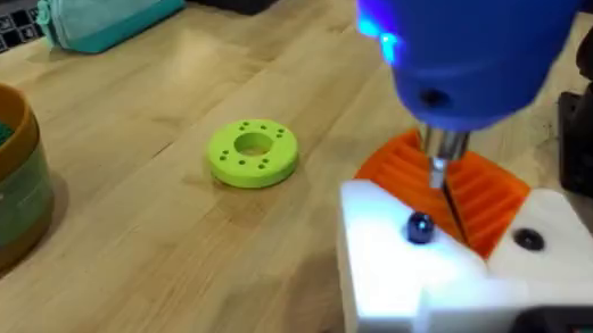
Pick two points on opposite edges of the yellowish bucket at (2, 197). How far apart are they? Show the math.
Actual size ≈ 13.5 cm
Opposite edges: (11, 88), (11, 266)
Size in the image = 266 - 88 = 178 px
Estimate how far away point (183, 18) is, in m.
0.691
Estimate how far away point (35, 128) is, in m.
0.308
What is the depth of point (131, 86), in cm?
51.6
